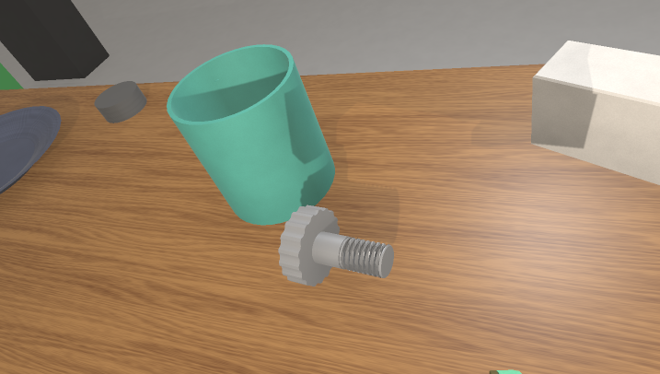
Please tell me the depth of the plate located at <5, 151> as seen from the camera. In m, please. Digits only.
0.542

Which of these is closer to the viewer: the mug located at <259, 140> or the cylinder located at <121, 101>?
mug

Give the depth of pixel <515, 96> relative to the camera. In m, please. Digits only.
0.361

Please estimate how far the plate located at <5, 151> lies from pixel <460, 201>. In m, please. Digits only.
0.516

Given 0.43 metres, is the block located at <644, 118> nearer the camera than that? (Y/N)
Y

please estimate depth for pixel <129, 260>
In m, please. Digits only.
0.359

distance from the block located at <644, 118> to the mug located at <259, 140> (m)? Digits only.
0.221

